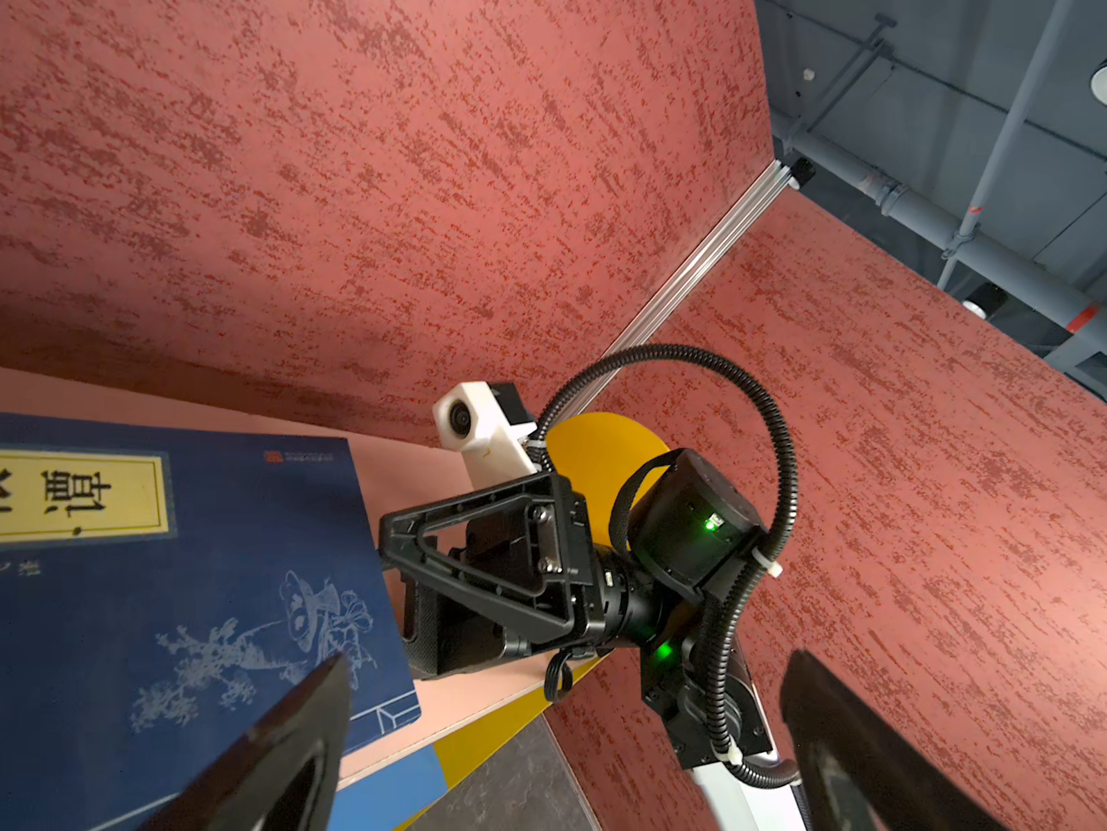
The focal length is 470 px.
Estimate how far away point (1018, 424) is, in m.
0.64
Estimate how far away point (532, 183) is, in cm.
54.6
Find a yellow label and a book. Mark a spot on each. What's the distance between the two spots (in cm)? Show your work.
Yellow label: at (43, 500), depth ≈ 15.2 cm
Book: at (140, 573), depth ≈ 15.8 cm
Gap across the image ≈ 3.5 cm
Depth gap = 15.8 − 15.2 = 0.6 cm
Straight-line distance = √(gap across the image² + depth gap²) = √(3.5² + 0.6²) = 3.6 cm
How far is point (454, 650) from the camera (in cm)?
23.0
